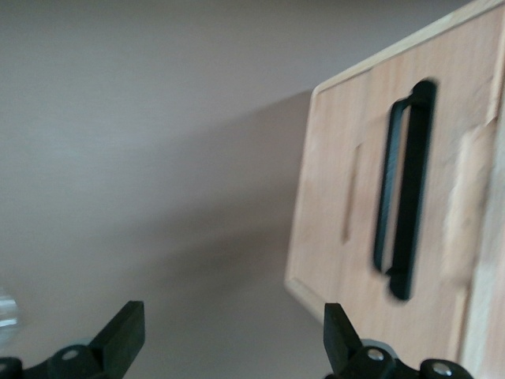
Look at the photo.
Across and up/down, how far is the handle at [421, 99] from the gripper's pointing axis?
You'd move 15.7 cm right and 11.6 cm up.

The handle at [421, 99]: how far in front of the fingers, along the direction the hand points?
Something like 12.0 cm.

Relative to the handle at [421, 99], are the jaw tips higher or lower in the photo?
The jaw tips are lower in the photo.

